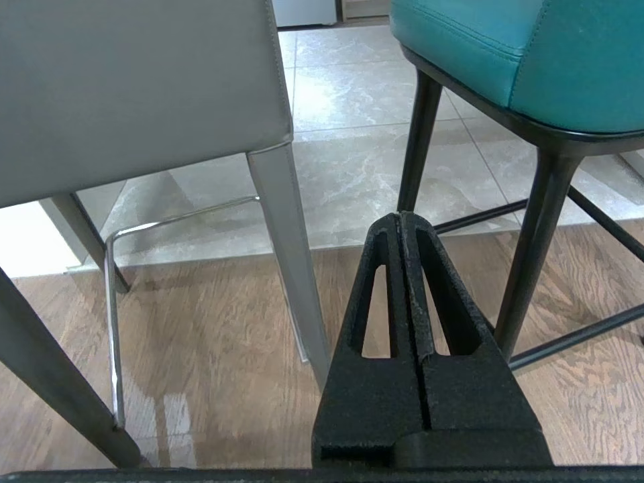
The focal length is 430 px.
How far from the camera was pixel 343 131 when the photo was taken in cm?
148.7

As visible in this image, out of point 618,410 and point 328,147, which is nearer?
point 618,410

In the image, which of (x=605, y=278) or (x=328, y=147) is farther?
(x=328, y=147)

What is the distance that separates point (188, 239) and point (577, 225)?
39.48 inches

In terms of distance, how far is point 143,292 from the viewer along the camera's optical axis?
103.5 centimetres

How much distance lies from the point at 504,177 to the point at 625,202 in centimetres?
32.6

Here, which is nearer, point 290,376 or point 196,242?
point 290,376

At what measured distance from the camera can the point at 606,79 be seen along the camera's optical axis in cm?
33.5

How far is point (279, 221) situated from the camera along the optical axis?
505 mm

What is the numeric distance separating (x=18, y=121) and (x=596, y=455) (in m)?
0.872

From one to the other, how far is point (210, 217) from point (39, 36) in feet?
2.904

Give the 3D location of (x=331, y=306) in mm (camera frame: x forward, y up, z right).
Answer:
(943, -143, 23)

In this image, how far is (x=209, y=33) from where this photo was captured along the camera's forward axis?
35.5 cm

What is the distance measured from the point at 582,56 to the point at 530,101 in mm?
63

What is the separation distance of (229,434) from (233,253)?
45.0 centimetres

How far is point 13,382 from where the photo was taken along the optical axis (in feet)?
2.947

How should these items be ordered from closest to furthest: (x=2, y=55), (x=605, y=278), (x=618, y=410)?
1. (x=2, y=55)
2. (x=618, y=410)
3. (x=605, y=278)

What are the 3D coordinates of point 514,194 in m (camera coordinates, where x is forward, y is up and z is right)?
(1.153, 0.130, 0.539)

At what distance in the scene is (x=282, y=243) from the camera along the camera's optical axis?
0.529 meters

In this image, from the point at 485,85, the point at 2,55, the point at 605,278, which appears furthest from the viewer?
the point at 605,278

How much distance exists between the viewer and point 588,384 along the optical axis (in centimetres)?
74.1

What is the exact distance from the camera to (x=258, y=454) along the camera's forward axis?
735 mm

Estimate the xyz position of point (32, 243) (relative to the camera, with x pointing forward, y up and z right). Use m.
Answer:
(1.207, -0.007, -0.758)
